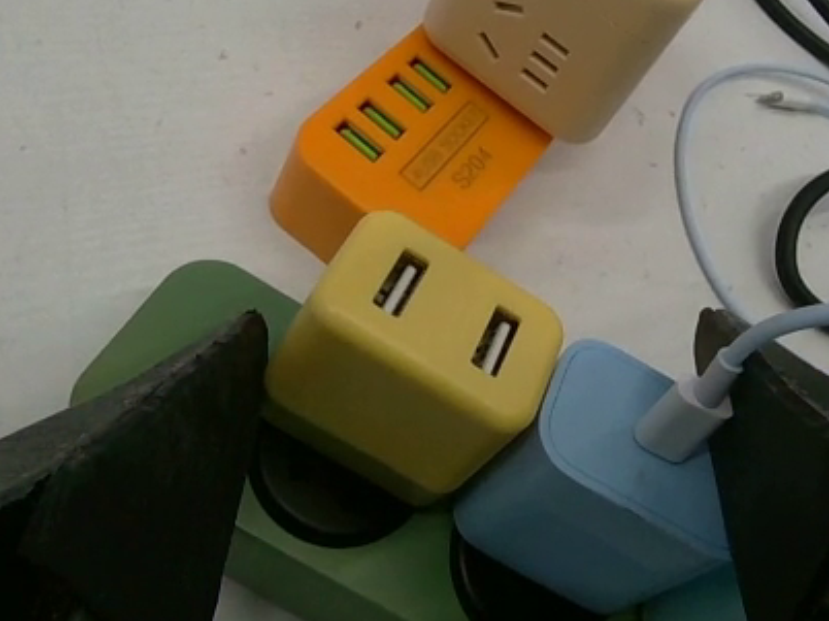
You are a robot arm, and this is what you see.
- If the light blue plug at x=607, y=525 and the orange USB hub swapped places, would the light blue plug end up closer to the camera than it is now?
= no
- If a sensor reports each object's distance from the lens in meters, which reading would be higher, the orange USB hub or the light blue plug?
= the orange USB hub
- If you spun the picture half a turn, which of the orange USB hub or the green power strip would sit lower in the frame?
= the orange USB hub
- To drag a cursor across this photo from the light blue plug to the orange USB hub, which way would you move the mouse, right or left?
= left
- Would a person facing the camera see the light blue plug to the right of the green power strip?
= no
